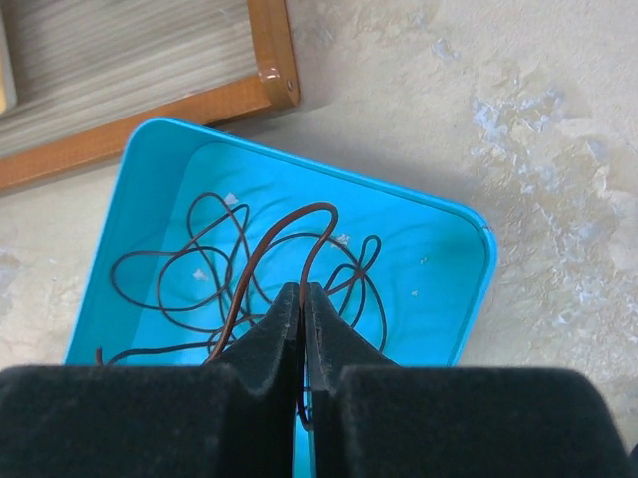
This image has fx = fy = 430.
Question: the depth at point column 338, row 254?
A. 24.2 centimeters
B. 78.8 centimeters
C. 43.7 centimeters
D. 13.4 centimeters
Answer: A

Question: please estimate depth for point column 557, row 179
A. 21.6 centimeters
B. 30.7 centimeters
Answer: A

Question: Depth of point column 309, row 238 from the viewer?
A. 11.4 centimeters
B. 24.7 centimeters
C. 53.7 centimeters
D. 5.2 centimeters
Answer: B

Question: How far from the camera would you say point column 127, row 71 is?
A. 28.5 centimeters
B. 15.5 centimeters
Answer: A

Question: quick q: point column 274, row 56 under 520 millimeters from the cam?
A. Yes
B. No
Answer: A

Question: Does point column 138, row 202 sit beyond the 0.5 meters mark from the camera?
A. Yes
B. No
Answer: B

